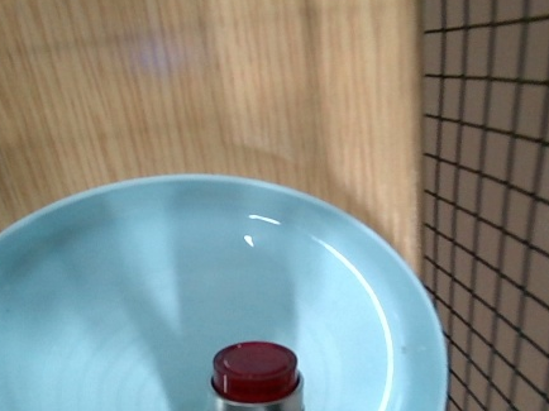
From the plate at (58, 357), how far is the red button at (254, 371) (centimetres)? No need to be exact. 8 cm or so.
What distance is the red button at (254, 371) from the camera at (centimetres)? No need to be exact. Maybe 13 cm.
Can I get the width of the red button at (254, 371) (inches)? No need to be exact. I'd say 1 in.
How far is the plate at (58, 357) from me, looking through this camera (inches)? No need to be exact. The camera is 7 in from the plate at (58, 357).
